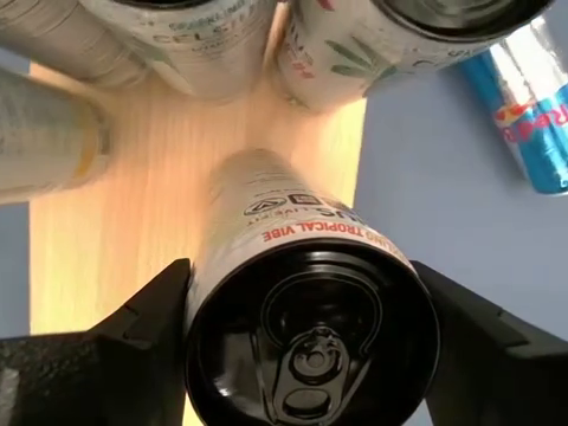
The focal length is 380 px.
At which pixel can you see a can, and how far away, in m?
[308,295], 0.067 m

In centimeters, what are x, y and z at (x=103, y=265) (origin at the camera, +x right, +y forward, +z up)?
(-11.1, 23.1, -3.2)

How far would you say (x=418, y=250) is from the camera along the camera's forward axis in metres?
0.289

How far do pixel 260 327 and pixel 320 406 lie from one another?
0.019 metres

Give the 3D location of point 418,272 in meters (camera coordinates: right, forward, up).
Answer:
(0.033, 0.095, -0.015)

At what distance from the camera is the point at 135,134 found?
0.723ft

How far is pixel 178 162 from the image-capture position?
0.745 feet

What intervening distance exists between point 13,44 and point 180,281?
108 millimetres

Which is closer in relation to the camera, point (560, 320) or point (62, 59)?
point (62, 59)

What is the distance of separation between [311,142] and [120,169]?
11.5cm

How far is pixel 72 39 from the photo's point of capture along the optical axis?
134 mm

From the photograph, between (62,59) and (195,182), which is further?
(195,182)

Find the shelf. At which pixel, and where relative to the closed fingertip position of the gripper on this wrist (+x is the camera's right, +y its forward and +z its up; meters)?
[142,225], offset (-0.093, 0.121, 0.011)

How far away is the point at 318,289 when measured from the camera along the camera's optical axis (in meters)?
0.066

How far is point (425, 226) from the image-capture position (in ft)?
0.944

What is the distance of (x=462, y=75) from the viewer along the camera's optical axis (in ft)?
0.906

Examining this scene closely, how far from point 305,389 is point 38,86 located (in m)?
0.158

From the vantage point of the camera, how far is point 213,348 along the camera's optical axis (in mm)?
68

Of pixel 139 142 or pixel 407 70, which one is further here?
pixel 139 142
